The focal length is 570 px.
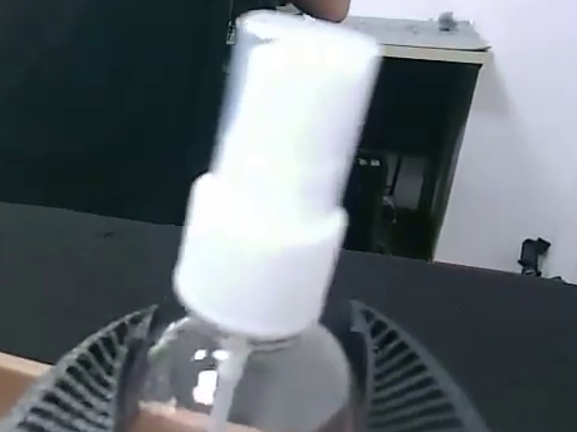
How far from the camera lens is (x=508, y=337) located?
267 mm

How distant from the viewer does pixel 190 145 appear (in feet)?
2.076

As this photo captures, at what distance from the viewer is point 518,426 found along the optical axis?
0.724ft

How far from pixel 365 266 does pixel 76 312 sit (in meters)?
0.148

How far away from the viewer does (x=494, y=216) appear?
150.8 centimetres

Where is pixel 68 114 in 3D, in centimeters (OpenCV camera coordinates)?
(-23.5, -10.8, 59.4)

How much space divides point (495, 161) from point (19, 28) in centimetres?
118.3

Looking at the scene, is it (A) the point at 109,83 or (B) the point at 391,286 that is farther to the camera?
(A) the point at 109,83

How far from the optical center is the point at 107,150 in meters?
0.621

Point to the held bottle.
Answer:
(258, 397)

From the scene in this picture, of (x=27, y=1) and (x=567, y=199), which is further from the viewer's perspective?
(x=567, y=199)

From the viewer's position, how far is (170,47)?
22.76 inches

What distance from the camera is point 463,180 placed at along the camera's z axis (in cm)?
150.0

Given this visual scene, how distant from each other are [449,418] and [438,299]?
19.7 centimetres

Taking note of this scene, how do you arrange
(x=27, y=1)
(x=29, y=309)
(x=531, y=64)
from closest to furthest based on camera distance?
(x=29, y=309) → (x=27, y=1) → (x=531, y=64)

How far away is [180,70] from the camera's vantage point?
0.592 metres

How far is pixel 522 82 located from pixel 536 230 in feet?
1.194

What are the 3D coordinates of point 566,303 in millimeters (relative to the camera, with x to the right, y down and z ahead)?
(135, 43, 293)
